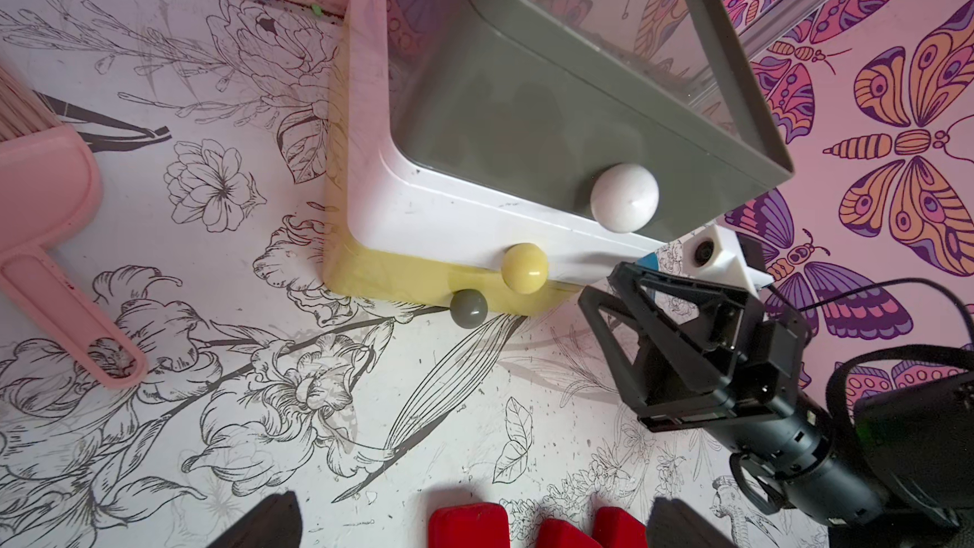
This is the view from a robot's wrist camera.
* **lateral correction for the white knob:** Right: 0.068 meters.
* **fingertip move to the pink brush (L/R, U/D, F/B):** Left: 0.236 meters, up: 0.050 meters, forward: 0.140 meters.
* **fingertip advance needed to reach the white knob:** 0.114 meters.
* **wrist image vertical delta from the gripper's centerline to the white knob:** Up: 0.056 meters.
